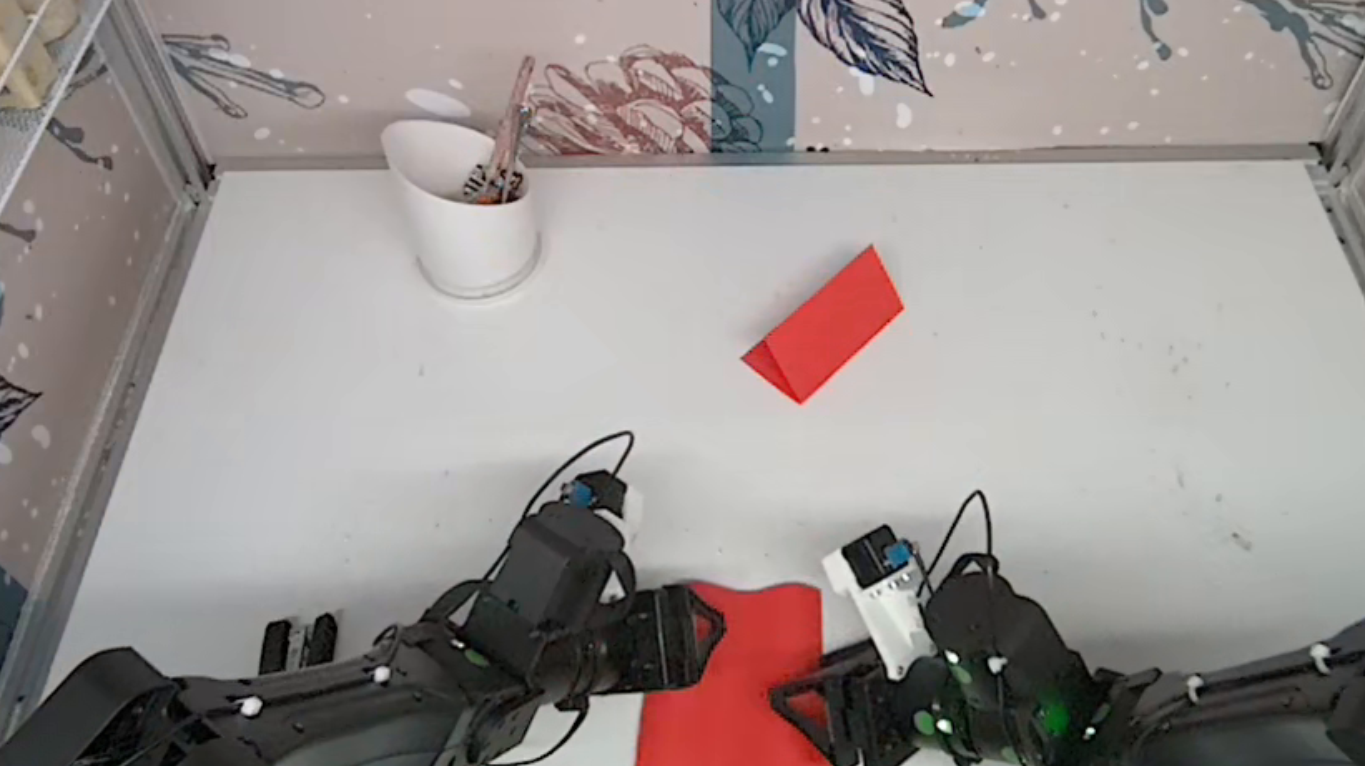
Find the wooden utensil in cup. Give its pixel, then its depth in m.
(501, 180), 1.111 m
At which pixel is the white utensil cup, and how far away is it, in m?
(463, 246), 1.091 m
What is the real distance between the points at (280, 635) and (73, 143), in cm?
49.0
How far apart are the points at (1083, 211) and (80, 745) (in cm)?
99.5
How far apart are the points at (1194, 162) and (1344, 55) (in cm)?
17.5
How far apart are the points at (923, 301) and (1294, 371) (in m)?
0.34
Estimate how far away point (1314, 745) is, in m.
0.53
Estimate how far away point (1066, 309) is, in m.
1.11
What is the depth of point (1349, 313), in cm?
112.8
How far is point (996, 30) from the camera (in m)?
1.19
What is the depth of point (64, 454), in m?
1.07
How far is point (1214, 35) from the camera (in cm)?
120.5
